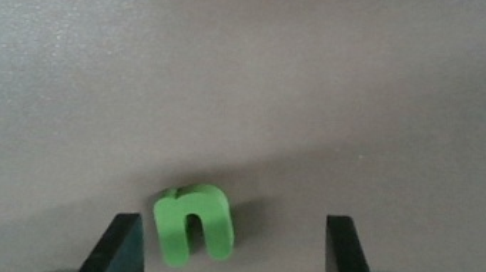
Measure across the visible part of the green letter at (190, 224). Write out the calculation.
Real size ≈ 2.4 cm
Edges: (158, 230), (231, 218)
Size in pixels = √((231 - 158)² + (230 - 218)²) = 74 px
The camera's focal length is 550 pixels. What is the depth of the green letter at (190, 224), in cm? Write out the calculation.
Depth = focal length · real size / size in pixels = 550 · 2.4 / 74 = 17.8 cm
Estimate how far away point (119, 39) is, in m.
0.180
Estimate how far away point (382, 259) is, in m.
0.192
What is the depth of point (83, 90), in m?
0.181
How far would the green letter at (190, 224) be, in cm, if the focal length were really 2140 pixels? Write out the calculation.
Depth = focal length · real size / size in pixels = 2140 · 2.4 / 74 = 69.4 cm
